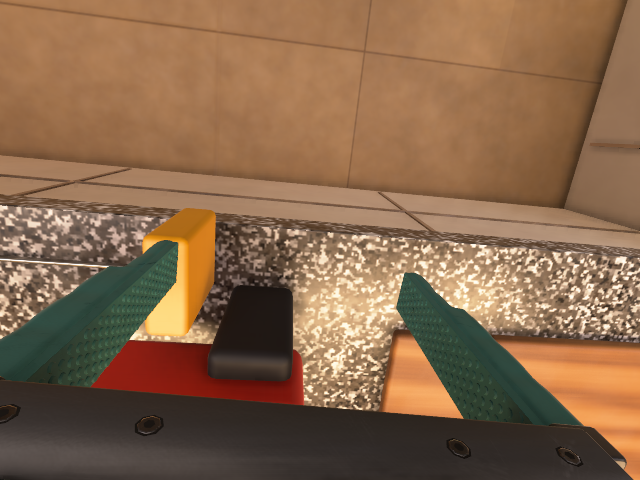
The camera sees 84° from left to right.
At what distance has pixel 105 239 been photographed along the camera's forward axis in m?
0.334

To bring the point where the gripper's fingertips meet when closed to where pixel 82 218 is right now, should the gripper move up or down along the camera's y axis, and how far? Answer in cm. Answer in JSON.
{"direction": "up", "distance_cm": 4.1}

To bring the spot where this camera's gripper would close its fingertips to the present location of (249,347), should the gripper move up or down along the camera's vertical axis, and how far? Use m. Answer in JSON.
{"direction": "down", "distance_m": 0.055}

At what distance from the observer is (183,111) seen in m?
1.135

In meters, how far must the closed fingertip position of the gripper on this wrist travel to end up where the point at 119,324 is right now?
0.095

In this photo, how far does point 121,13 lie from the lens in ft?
3.431

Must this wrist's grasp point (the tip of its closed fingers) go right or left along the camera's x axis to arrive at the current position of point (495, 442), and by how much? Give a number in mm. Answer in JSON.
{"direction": "right", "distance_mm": 52}

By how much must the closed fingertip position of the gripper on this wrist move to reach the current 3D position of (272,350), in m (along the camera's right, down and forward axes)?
(-0.018, 0.057, 0.047)

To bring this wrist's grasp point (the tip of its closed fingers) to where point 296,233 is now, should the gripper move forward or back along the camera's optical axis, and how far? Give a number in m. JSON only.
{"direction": "forward", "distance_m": 0.139}

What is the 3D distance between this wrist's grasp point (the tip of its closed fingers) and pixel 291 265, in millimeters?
149

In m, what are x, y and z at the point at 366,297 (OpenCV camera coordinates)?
(0.048, 0.060, 0.372)

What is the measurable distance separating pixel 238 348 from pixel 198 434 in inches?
7.71

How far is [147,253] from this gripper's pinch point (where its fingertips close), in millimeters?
77

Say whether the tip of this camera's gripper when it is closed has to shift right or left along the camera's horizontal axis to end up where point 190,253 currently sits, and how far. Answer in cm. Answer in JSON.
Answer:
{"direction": "left", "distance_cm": 6.7}

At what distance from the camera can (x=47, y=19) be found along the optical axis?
3.402 ft

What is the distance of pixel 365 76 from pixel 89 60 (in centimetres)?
84.3

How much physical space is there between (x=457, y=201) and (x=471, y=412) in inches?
45.79

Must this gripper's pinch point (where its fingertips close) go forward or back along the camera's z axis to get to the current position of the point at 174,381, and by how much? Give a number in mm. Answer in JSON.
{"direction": "forward", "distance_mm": 35}

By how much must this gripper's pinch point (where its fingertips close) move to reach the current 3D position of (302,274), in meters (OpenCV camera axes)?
(-0.002, 0.013, 0.152)

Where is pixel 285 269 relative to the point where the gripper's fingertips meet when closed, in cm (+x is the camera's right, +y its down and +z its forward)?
(-1.9, 0.8, 15.0)
